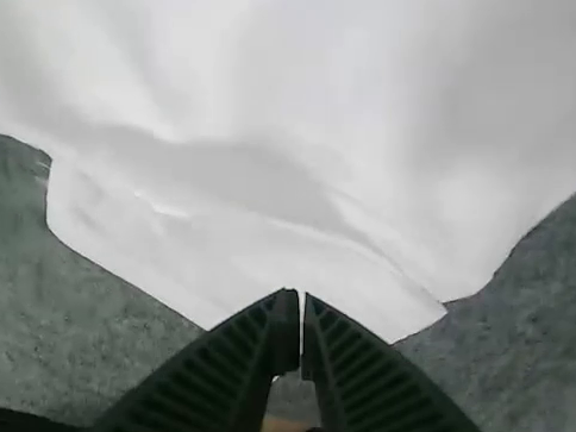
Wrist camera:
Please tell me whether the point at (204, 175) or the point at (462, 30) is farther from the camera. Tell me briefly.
The point at (204, 175) is further.

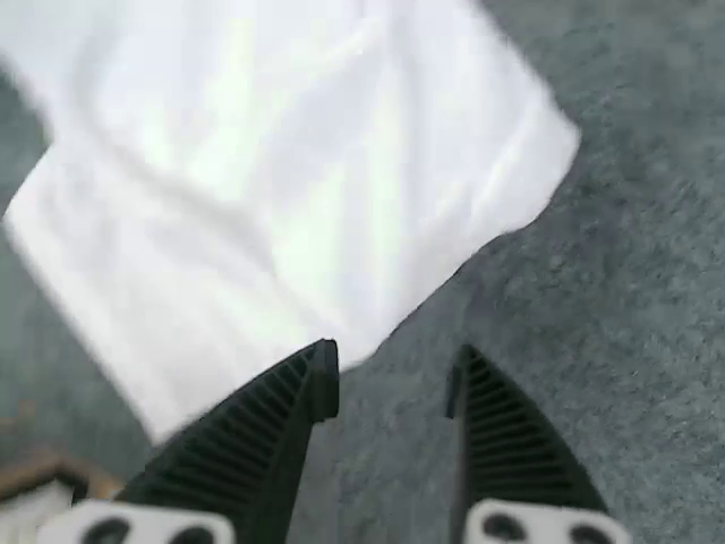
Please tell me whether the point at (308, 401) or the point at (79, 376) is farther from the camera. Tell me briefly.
The point at (79, 376) is further.

